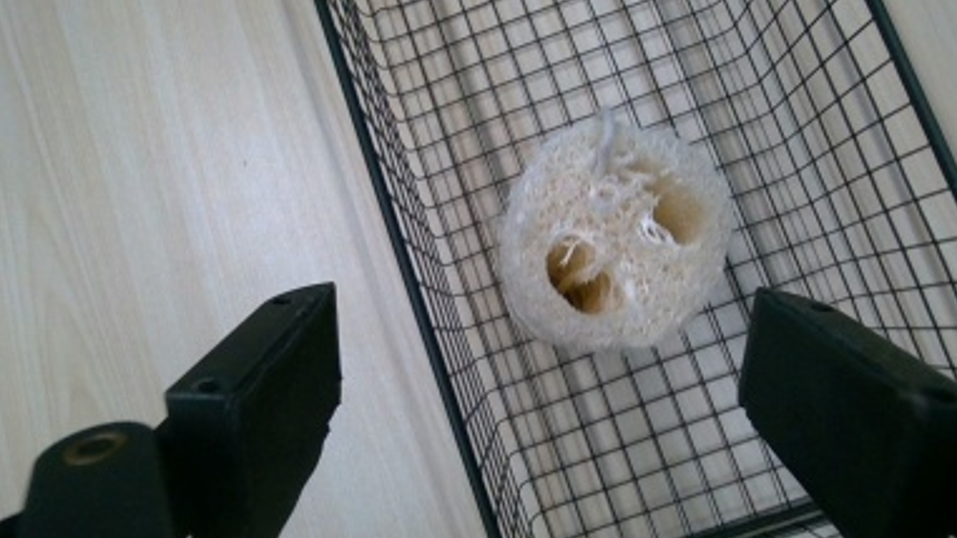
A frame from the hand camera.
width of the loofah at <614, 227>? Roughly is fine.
0.06 m.
